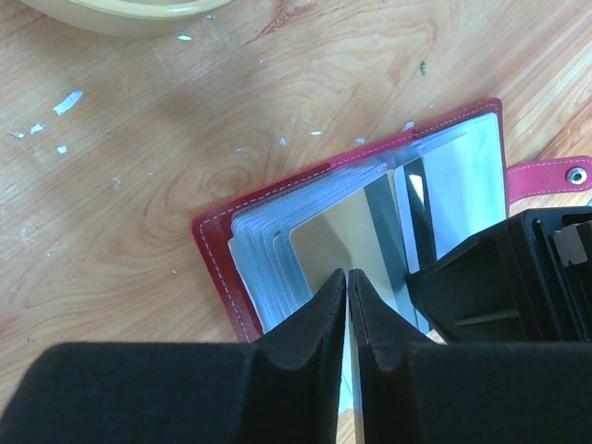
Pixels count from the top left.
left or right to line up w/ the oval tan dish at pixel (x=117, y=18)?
left

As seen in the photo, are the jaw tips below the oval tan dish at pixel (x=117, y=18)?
yes

